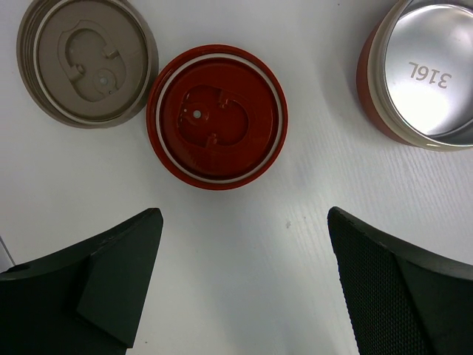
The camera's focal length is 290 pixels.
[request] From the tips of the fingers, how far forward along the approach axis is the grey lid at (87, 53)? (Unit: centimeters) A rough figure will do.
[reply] around 16 cm
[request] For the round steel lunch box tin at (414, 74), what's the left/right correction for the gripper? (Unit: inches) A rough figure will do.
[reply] right 5 in
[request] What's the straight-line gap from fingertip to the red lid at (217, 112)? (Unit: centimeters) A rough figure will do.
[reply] around 13 cm
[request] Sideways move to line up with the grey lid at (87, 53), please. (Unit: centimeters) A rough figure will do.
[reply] left 14 cm
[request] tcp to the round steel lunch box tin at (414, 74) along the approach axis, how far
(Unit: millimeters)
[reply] around 129 mm
